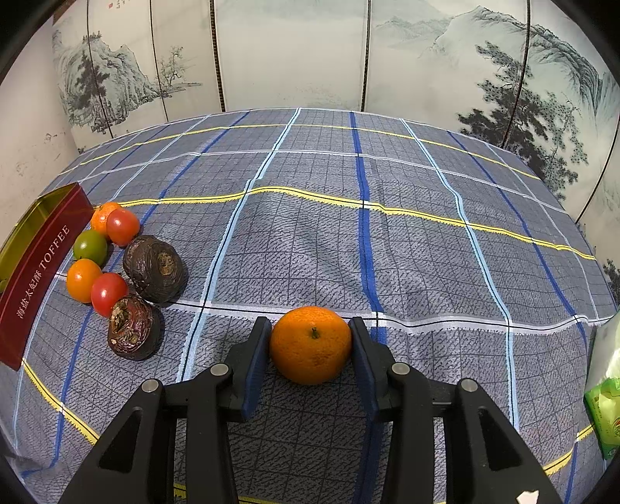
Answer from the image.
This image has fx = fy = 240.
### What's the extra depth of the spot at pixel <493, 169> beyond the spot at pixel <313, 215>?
96 mm

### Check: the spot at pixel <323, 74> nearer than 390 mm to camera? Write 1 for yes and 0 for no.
0

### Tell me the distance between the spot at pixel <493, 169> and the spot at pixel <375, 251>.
319 mm

